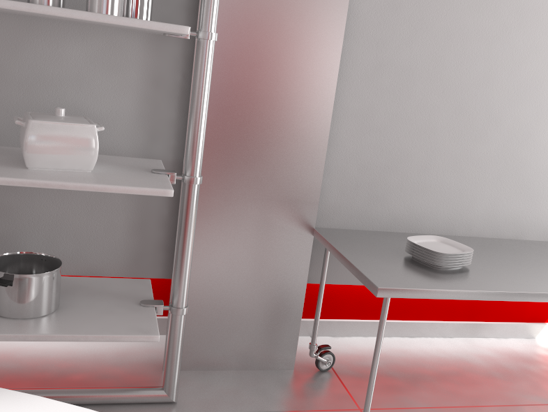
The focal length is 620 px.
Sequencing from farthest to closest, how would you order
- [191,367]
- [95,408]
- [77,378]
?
1. [191,367]
2. [77,378]
3. [95,408]

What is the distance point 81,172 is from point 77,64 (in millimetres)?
542

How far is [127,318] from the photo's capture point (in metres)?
2.20

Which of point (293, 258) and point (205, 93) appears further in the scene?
point (293, 258)

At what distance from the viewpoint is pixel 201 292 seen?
265 centimetres

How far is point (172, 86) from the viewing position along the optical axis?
2.48 meters

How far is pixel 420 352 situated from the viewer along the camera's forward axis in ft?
10.6

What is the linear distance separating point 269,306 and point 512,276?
1022 mm

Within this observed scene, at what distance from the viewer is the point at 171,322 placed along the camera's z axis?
7.78 ft

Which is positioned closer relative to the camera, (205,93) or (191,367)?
(205,93)

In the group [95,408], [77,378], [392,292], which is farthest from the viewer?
[77,378]

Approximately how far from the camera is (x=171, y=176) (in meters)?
2.22

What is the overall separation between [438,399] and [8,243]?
1955mm

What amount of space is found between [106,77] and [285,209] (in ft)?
2.97

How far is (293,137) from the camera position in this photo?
8.46 ft

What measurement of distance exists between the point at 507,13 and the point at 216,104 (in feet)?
4.53

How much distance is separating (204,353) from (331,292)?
811mm

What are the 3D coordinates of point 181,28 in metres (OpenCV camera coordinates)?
(-0.28, -0.54, 1.87)

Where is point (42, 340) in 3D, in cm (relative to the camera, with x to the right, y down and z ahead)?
(-75, 43, 201)

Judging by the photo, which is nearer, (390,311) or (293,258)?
(293,258)

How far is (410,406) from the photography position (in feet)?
8.78

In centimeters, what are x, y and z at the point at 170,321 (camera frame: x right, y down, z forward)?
(-40, 44, 237)

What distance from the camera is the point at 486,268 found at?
96.4 inches
